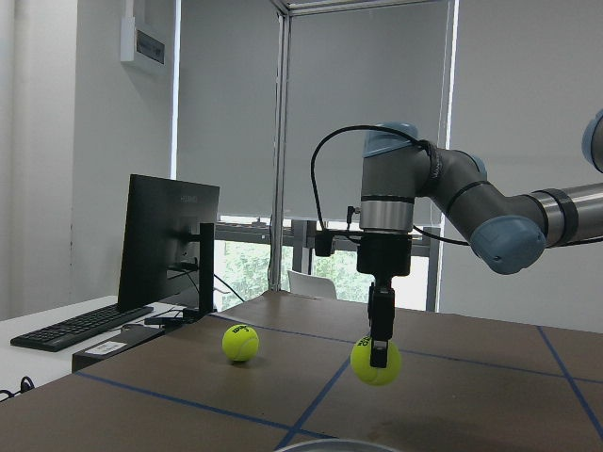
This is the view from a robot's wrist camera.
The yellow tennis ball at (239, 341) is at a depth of 79.6 centimetres.
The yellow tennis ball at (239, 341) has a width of 6.6 centimetres.
